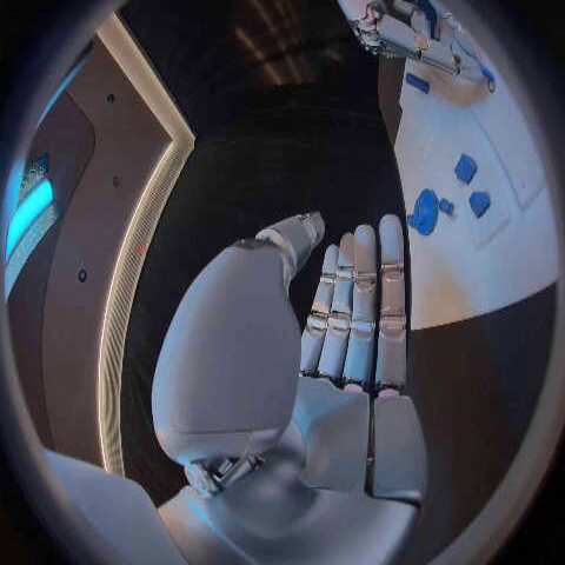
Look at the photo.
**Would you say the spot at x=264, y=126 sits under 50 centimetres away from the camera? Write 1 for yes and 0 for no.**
0

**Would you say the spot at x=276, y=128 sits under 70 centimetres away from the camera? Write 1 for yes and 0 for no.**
0

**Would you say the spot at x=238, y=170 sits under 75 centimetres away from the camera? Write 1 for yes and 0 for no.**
0

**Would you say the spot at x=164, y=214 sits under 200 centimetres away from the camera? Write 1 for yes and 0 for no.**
1

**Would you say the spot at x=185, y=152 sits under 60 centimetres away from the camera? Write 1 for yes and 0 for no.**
0

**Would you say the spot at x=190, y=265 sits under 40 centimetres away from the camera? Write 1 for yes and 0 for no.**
0

